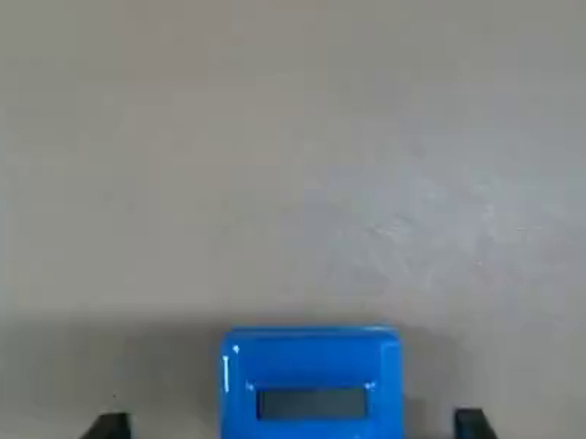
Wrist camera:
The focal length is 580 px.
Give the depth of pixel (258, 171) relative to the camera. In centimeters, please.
19.9
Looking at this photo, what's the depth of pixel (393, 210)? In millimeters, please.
191
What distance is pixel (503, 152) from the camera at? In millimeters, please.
190
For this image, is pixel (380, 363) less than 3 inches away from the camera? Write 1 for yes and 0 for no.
0
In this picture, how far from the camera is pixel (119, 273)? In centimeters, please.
20.1
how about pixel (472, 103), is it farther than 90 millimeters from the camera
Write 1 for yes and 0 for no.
1
